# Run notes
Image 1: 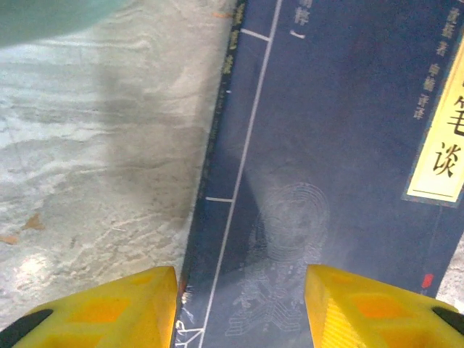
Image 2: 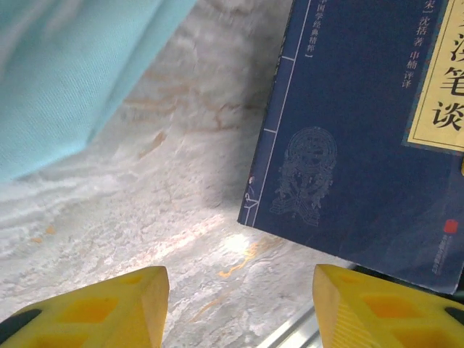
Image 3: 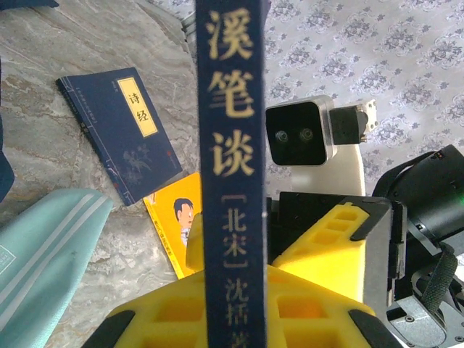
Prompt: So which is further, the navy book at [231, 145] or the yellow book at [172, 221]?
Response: the yellow book

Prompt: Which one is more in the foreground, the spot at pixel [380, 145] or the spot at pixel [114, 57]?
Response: the spot at pixel [114, 57]

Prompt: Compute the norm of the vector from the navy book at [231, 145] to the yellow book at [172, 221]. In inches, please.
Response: 16.6 in

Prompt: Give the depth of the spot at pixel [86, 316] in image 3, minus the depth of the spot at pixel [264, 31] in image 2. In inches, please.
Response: 3.2 in

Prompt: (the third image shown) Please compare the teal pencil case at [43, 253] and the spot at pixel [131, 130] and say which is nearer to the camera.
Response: the teal pencil case at [43, 253]

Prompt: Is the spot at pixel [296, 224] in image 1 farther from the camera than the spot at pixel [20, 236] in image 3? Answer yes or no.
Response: no

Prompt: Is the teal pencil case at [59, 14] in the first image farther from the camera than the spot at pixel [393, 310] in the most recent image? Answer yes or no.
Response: no

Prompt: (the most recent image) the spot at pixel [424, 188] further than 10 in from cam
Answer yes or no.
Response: no

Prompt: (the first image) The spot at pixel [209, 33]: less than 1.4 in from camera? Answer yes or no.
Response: no

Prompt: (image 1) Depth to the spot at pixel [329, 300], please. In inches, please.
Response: 2.7 in

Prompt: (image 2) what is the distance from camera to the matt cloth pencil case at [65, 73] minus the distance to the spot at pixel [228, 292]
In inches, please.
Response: -5.1 in

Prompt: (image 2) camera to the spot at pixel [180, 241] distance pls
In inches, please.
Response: 8.1 in

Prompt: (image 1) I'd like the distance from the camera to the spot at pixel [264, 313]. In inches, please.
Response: 4.5 in

